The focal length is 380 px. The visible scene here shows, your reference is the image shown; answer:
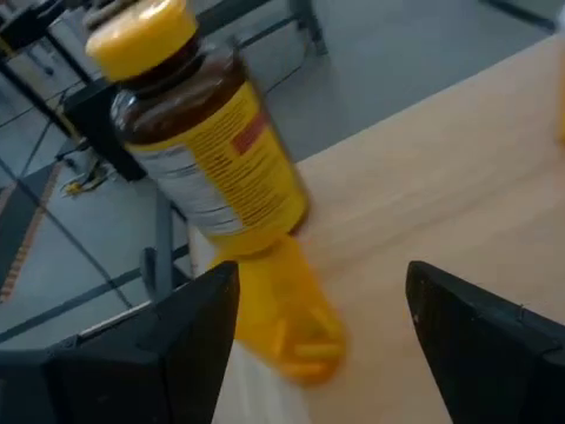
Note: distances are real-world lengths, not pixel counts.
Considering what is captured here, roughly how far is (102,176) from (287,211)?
2.902m

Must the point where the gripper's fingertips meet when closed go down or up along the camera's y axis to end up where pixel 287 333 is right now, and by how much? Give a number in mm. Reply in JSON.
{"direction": "down", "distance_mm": 38}

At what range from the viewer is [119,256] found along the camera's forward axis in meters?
2.093

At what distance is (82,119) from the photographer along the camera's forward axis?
2.218m

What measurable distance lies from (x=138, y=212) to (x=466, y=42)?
6.973ft

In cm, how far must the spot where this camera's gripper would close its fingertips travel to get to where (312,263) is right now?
10.6

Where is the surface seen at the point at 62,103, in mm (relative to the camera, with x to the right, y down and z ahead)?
(-1318, -654, 2312)

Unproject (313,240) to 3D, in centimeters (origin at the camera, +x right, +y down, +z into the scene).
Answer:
(1.9, 1.7, 22.5)

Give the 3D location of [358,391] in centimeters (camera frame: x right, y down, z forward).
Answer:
(3.2, 7.6, 16.0)

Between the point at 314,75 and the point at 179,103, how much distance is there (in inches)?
99.60

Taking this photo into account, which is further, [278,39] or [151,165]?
[278,39]

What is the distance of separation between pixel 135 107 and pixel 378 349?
0.153 metres

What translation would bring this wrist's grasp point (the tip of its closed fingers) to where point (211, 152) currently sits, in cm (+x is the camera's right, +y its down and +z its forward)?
(-4.6, -4.8, 6.8)

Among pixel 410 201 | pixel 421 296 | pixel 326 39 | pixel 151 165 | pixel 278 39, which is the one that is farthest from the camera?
pixel 278 39

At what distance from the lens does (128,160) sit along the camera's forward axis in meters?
2.449

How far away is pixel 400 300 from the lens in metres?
0.178

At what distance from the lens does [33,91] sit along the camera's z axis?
3.055m

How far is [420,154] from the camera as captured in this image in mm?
235

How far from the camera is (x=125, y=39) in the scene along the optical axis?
0.153m

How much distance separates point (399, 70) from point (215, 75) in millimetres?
2271

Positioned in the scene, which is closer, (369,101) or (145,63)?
(145,63)

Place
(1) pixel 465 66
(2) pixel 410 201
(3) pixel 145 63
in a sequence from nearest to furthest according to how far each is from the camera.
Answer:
(3) pixel 145 63 → (2) pixel 410 201 → (1) pixel 465 66

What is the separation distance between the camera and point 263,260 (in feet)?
0.745

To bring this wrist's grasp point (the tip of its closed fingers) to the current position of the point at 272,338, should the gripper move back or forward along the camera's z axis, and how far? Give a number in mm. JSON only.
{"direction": "forward", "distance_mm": 75}

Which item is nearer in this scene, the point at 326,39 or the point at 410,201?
the point at 410,201

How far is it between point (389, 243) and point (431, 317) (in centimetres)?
11.5

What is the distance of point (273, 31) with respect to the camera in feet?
10.055
